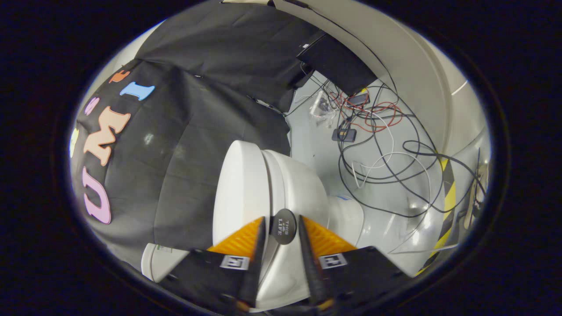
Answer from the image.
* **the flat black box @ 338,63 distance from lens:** 406 mm.
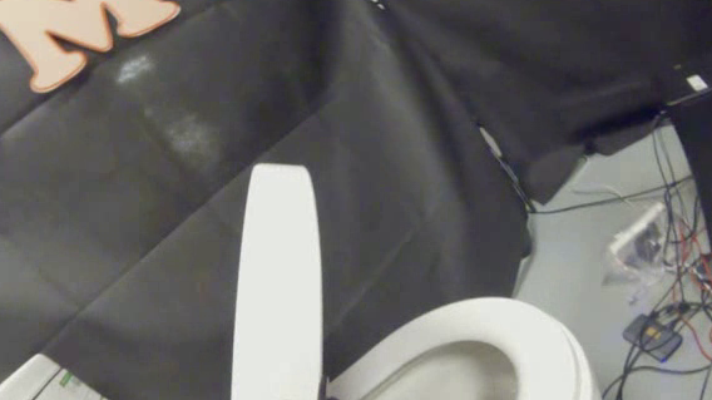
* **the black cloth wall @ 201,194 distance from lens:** 687 mm.
